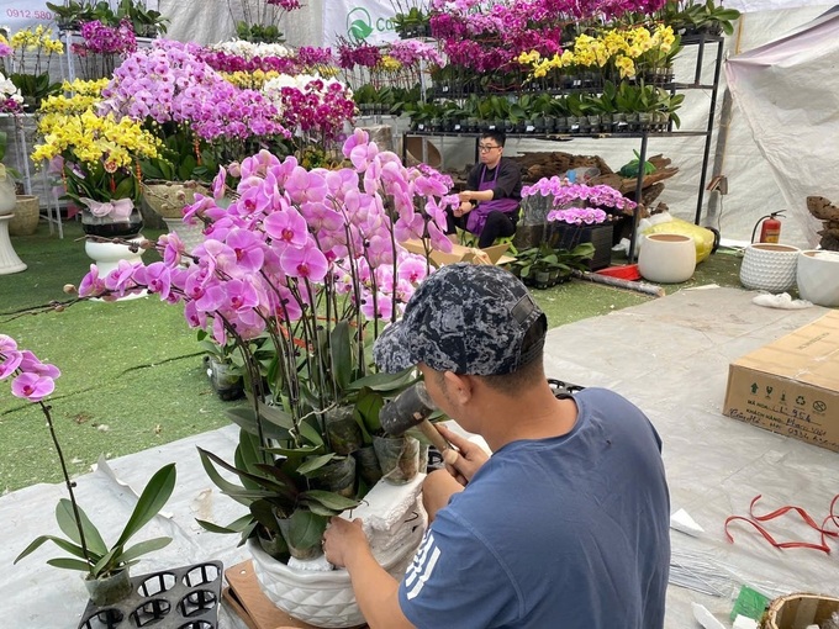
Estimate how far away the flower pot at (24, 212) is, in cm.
536.3
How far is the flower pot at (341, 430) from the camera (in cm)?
121.8
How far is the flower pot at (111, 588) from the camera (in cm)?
138.8
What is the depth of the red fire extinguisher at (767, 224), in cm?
460.2
